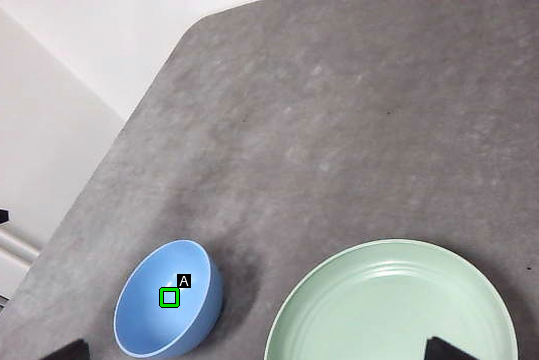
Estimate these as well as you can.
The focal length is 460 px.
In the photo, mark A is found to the left of the gripper.
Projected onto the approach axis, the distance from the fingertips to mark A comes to 14.8 in.
